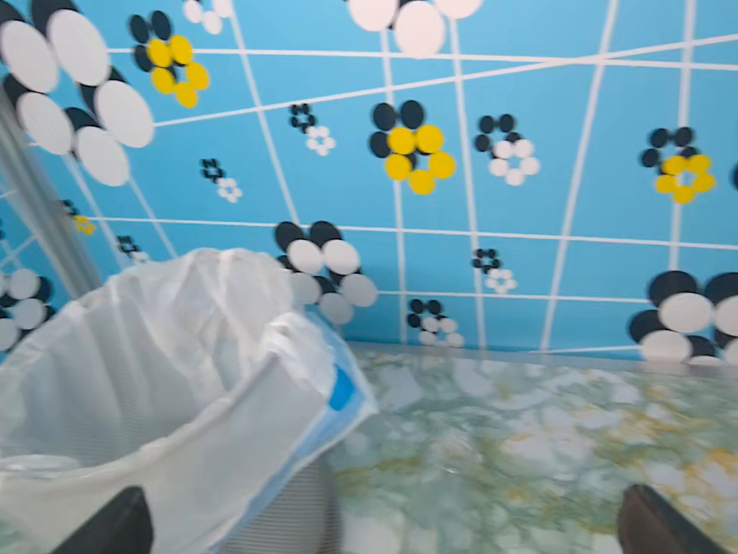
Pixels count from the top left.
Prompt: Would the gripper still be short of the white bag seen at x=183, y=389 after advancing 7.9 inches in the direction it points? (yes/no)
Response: Yes.

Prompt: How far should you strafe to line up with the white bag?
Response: Left: 7.5 inches.

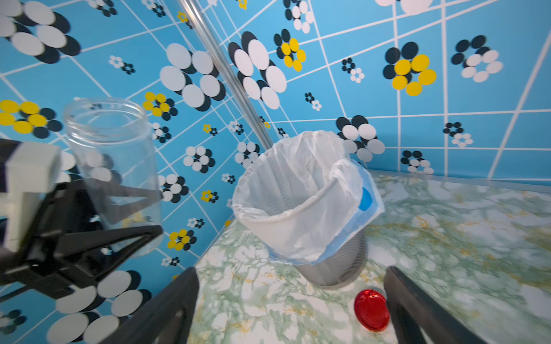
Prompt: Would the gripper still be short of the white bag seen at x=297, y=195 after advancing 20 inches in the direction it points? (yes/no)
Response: No.

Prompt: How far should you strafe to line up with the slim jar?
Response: Left: 6.1 inches.

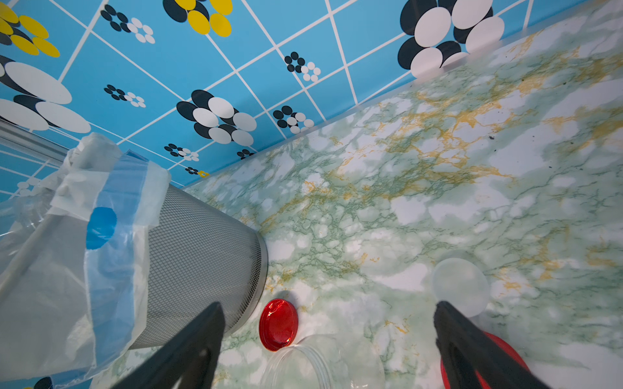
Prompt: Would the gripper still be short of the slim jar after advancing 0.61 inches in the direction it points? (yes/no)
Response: Yes.

